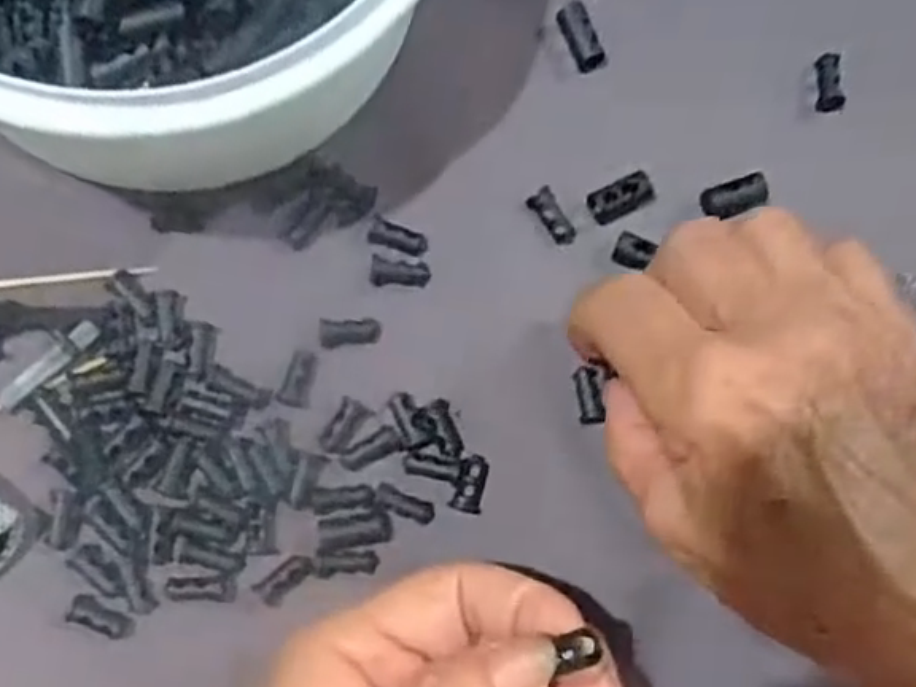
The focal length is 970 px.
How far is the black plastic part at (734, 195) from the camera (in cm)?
29.2
